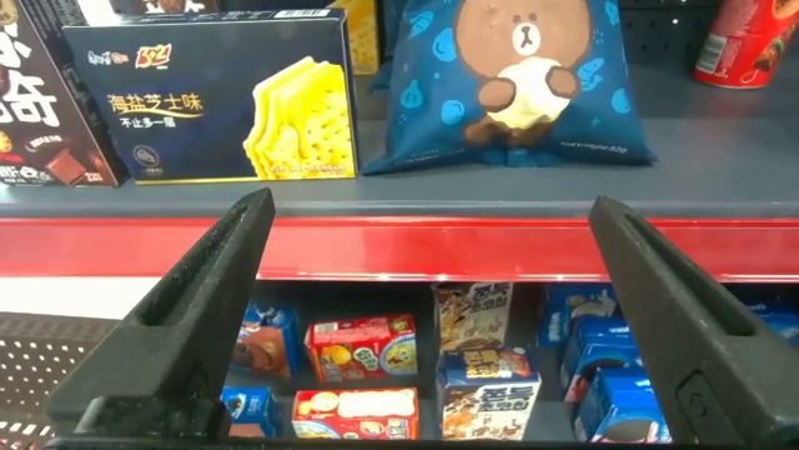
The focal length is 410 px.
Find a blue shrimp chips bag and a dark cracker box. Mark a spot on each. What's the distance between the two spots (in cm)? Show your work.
Blue shrimp chips bag: at (518, 81), depth ≈ 25.8 cm
Dark cracker box: at (212, 101), depth ≈ 26.8 cm
Difference in the image plane ≈ 20.0 cm
Depth difference = 26.8 - 25.8 = 1.0 cm
Straight-line distance = √(difference in the image plane² + depth difference²) = √(20.0² + 1.0²) = 20.0 cm
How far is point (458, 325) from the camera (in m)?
0.638
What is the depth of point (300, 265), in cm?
28.4
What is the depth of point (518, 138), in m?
0.278
